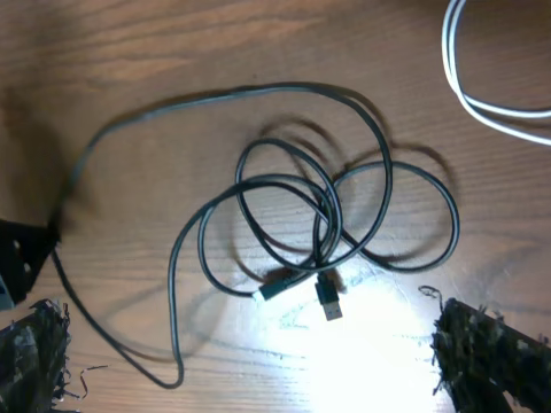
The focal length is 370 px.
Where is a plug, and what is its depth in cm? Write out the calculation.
Position in the image: (326, 287)
Edge pixels: (321, 273), (335, 318)
Apparent size = √((335 − 321)² + (318 − 273)²) = 47 px
Real size ≈ 3.6 cm
Depth = focal length × real size ÷ apparent size = 370 × 3.6 ÷ 47 = 28.3 cm
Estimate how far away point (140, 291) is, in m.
0.354
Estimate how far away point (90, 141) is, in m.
0.341
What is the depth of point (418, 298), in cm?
27.7
